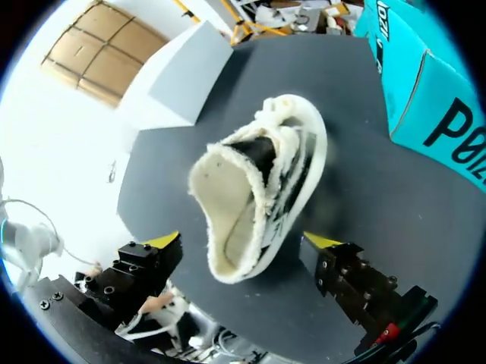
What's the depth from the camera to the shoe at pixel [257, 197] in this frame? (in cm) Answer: It's roughly 11.0cm from the lens.
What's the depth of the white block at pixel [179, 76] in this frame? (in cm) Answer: It's roughly 27.8cm from the lens.
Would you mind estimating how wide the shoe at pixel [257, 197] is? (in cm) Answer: Somewhere near 12.6cm.
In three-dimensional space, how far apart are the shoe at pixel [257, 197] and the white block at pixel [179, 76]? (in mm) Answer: That's roughly 325mm.
